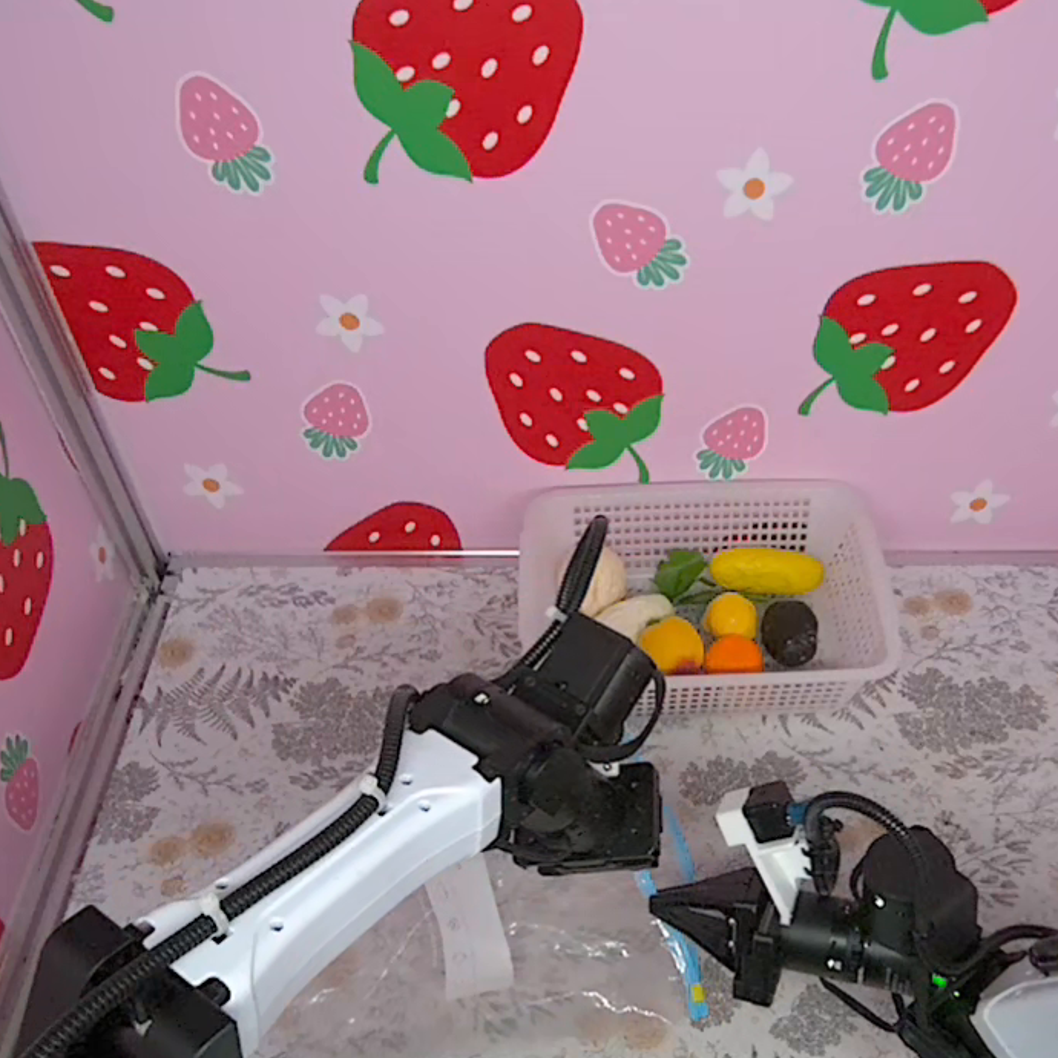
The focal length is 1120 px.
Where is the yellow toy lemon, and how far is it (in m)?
(730, 617), 1.136 m
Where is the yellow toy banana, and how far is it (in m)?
(753, 571), 1.168 m
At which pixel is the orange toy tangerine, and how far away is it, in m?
(730, 652), 1.108 m
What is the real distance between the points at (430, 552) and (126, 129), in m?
0.513
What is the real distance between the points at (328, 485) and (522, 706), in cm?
67.5
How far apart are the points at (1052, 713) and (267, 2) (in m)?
0.924
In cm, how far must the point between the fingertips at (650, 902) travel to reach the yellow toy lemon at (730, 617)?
39.1
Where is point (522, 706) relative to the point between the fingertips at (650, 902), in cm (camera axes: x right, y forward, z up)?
-7.6, -21.9, 15.3
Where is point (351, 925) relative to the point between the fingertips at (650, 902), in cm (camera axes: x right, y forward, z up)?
-14.8, -30.1, 5.3
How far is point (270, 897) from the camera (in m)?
0.489
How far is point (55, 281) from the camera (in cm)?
101.1
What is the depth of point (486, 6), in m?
0.852
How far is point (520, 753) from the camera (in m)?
0.582
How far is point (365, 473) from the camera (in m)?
1.179
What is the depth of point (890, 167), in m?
0.947
